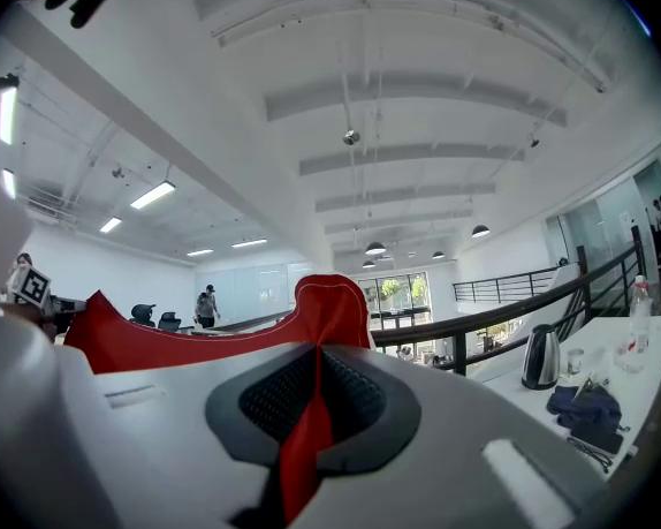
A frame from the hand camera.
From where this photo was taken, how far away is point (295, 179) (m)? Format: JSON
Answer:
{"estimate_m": 3.29}
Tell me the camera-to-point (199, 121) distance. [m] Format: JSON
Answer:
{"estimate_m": 0.86}
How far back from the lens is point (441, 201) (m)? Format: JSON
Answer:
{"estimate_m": 4.54}
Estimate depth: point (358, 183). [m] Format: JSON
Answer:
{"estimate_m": 3.92}
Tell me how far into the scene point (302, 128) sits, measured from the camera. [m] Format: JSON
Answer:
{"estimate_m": 2.33}
